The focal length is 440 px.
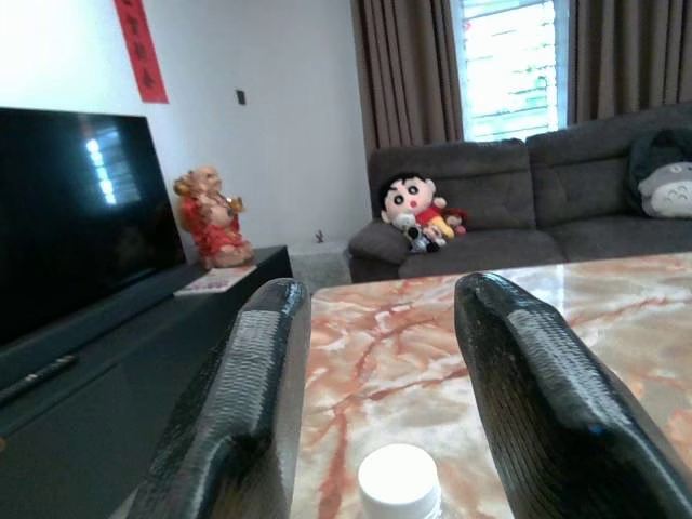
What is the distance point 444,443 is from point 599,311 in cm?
29.4

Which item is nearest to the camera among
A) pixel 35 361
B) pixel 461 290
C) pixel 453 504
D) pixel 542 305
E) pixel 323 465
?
pixel 542 305

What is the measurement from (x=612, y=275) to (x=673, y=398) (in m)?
0.30

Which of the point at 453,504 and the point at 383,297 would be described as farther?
the point at 383,297

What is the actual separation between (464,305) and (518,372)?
0.03m

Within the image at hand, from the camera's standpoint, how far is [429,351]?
0.50 meters

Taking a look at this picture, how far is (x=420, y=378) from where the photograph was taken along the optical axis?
1.462 feet

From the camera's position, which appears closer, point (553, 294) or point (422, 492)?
point (422, 492)

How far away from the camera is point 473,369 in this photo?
0.304 ft

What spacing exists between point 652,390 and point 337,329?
36.3cm

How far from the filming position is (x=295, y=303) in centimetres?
8.0

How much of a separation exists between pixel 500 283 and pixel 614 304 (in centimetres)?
53.7

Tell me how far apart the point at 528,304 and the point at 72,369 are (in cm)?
113.7

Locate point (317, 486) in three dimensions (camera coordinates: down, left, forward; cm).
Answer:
(17.4, 2.6, 32.9)

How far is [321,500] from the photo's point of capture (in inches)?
12.39

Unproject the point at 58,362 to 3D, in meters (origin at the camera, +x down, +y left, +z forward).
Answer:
(0.238, 0.660, 0.975)

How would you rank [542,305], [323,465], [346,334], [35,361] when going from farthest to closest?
[35,361] > [346,334] > [323,465] > [542,305]

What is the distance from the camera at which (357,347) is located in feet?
1.77

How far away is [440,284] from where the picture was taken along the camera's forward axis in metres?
0.70

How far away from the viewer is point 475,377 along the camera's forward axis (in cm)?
9.1

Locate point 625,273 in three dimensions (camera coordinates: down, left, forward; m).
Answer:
(0.023, -0.396, 0.625)

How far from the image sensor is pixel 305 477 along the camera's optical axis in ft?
1.12

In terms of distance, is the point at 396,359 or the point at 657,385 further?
the point at 396,359
